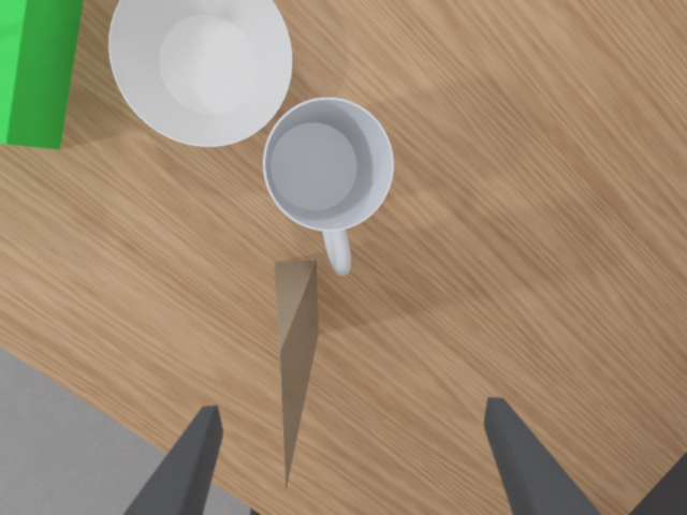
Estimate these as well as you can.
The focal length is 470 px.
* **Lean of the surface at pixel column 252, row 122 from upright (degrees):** 36°
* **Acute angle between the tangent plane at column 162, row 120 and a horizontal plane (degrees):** 53°
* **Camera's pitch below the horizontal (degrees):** 76°
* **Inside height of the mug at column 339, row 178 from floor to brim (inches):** 3.6 inches
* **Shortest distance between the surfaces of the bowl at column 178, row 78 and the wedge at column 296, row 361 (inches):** 3.7 inches
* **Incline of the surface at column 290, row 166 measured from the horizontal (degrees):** 0°
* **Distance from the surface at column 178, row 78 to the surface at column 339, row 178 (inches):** 5.3 inches
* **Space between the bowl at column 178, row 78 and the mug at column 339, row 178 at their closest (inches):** 0.4 inches
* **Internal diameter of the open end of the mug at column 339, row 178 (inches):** 2.9 inches
